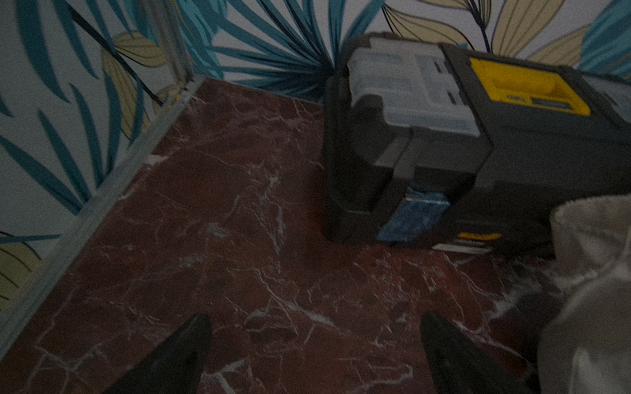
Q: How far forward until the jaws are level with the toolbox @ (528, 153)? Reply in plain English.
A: Still 11.6 cm.
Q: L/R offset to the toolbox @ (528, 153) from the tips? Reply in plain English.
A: Best guess: 17.8 cm right.
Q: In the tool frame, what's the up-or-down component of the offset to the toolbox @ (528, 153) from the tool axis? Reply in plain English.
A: You need 3.5 cm up.
